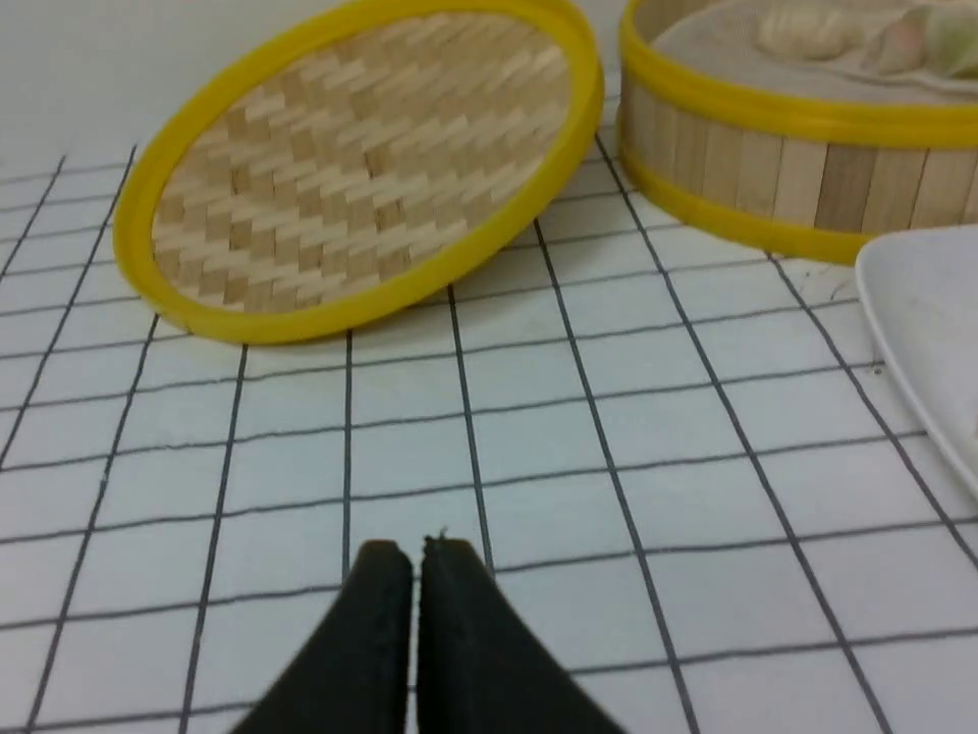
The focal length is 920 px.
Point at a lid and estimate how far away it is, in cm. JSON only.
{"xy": [360, 167], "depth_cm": 48.4}
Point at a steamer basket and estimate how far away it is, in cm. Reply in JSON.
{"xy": [768, 167], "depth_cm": 39.2}
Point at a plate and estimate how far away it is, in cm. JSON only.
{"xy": [940, 307], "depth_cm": 35.2}
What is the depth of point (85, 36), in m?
0.565
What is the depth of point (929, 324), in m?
0.346
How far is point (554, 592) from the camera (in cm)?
28.6
